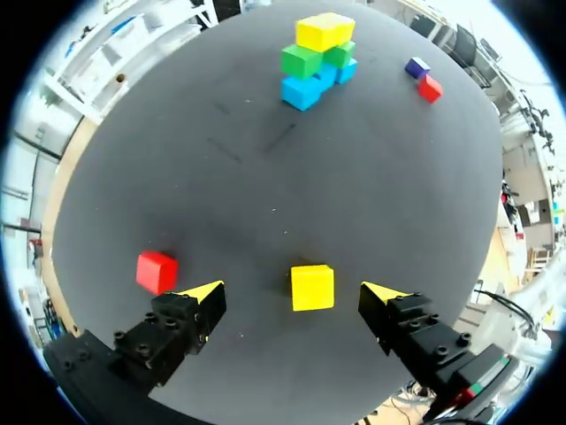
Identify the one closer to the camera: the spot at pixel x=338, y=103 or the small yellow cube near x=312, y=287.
small yellow cube near x=312, y=287
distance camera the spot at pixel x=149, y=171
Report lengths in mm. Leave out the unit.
165
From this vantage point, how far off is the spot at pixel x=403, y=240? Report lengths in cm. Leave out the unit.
16.2
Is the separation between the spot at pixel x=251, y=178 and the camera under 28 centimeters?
Yes
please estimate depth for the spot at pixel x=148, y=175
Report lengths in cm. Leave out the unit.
16.5
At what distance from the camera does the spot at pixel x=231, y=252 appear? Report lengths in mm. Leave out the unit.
156
